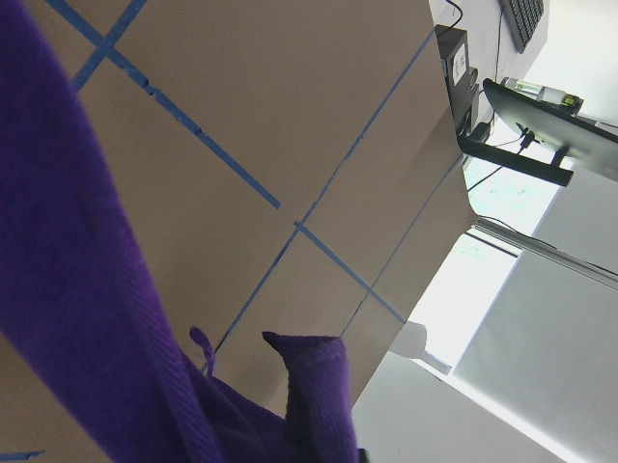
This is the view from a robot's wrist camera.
Tell me which of the surface at (410, 311) and the surface at (148, 96) is more distant from the lens.
a. the surface at (148, 96)
b. the surface at (410, 311)
b. the surface at (410, 311)
The surface at (162, 93) and the surface at (311, 357): which one is nearer to the camera?
a. the surface at (311, 357)
b. the surface at (162, 93)
a. the surface at (311, 357)
Need the closer of the surface at (603, 140) and the surface at (188, 113) to the camera.
a. the surface at (188, 113)
b. the surface at (603, 140)
a. the surface at (188, 113)
The surface at (603, 140) and the surface at (410, 311): distance?
a. 28 inches
b. 19 inches
c. 13 inches
d. 42 inches
a. 28 inches
What distance is the surface at (157, 115) from the camera at?
a. 32 inches
b. 17 inches
b. 17 inches
